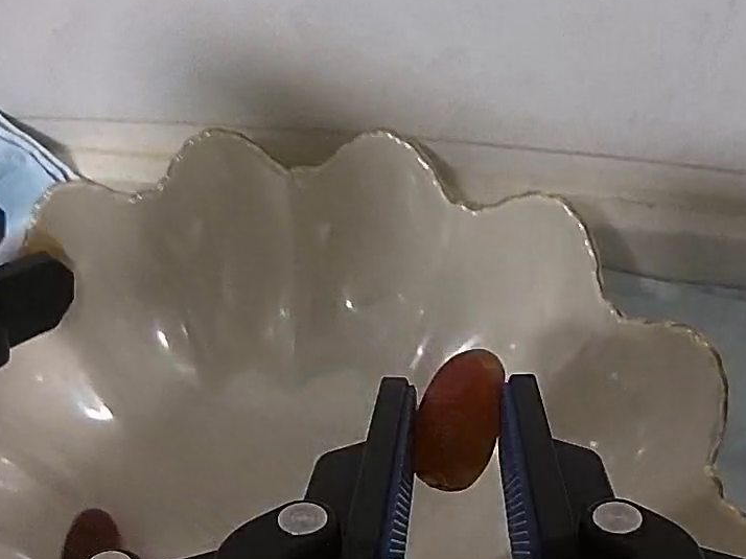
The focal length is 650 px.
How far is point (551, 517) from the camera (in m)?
0.07
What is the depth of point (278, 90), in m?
0.22
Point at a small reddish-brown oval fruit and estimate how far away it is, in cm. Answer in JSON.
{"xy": [456, 427], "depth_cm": 11.0}
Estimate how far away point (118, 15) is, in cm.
19.7
